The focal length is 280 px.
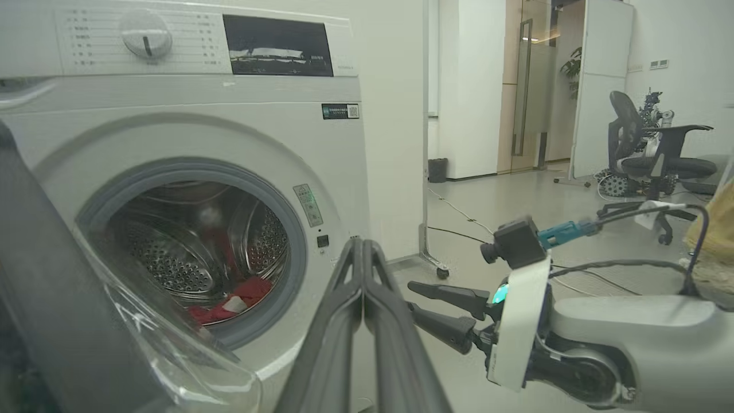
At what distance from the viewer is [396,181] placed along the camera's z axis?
3.910ft

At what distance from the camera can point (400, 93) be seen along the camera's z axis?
42.82 inches

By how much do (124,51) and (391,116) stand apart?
91.8cm

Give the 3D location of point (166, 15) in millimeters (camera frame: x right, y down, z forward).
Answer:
(-224, -228, 297)

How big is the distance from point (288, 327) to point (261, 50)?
44.5 cm

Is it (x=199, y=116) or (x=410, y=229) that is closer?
(x=199, y=116)

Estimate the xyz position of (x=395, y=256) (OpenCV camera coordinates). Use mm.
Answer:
(136, 175, 1302)

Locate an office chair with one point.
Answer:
(660,155)

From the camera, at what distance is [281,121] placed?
1.239ft

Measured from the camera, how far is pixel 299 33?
0.352 m

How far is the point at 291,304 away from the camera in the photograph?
1.642 ft

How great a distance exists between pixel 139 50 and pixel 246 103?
12.1cm

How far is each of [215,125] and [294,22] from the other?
165mm

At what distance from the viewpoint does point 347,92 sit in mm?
400

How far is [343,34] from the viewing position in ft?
1.220

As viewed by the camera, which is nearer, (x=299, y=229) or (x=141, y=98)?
(x=141, y=98)

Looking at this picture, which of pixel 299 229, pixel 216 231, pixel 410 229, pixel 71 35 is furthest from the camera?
pixel 410 229

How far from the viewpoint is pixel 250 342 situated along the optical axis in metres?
0.489
